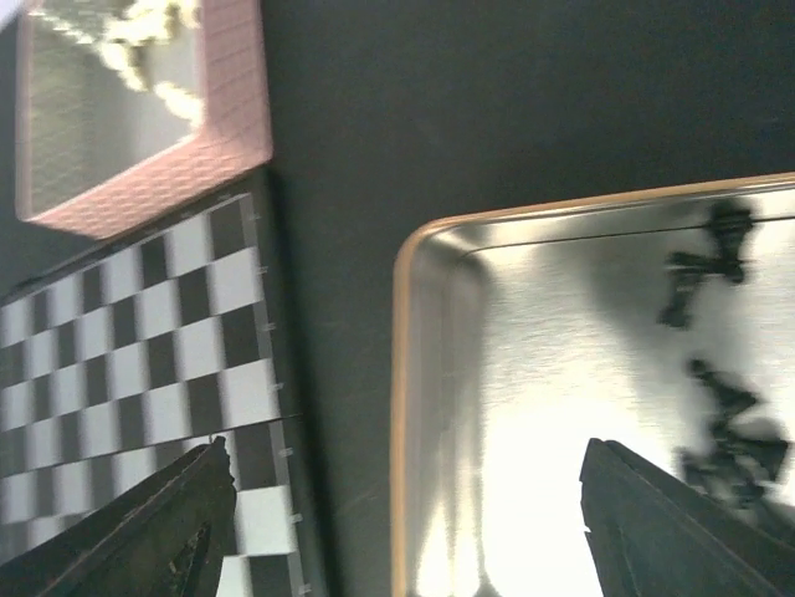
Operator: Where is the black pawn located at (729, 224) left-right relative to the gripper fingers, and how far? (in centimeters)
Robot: 12 centimetres to the right.
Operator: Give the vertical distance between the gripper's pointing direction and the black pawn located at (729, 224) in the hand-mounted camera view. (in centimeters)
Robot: That's 2 centimetres up, gripper frame.
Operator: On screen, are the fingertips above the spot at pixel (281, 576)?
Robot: Yes.
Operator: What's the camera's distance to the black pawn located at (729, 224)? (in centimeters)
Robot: I'd estimate 18 centimetres.
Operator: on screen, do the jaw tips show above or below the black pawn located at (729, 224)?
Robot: The jaw tips appear below the black pawn located at (729, 224) in the camera image.
